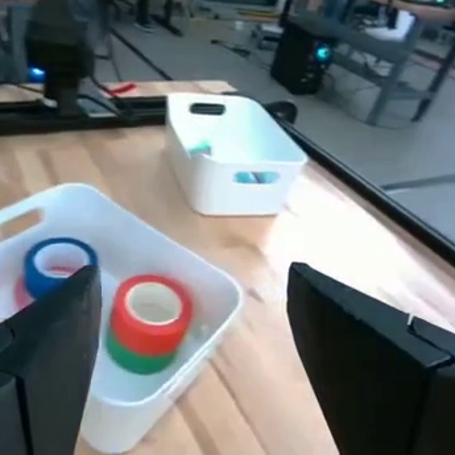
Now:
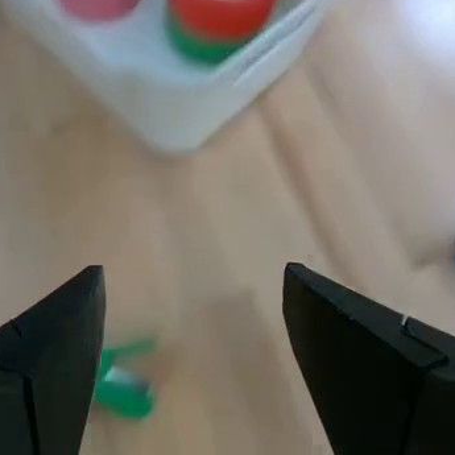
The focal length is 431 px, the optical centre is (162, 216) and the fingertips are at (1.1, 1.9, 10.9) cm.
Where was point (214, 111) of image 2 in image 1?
[148, 417]
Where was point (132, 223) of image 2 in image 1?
out of view
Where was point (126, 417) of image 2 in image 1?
out of view
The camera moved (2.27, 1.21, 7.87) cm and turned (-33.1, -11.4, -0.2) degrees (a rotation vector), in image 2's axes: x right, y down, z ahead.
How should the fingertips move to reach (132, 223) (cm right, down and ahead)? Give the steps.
Match in image 1: out of view, so can't triangulate
Depth ≈ 23.2 cm
Right of the camera = (x - centre x) * depth / focal length = (132 - 162) * 23.2 / 431 = -1.6 cm
Down from the camera = (y - centre y) * depth / focal length = (223 - 216) * 23.2 / 431 = 0.4 cm
Offset = (right, down, depth) - fingertips = (-1.6, 0.4, 23.2) - (1.1, 1.9, 10.9) = (-2.7, -1.5, 12.3) cm
Between the fingers? no
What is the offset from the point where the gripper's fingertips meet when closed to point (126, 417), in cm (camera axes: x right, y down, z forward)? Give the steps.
Match in image 1: out of view, so can't triangulate
Depth ≈ 19.7 cm
Right of the camera = (x - centre x) * depth / focal length = (126 - 162) * 19.7 / 431 = -1.6 cm
Down from the camera = (y - centre y) * depth / focal length = (417 - 216) * 19.7 / 431 = 9.2 cm
Offset = (right, down, depth) - fingertips = (-1.6, 9.2, 19.7) - (1.1, 1.9, 10.9) = (-2.7, 7.3, 8.8) cm
Between the fingers? no
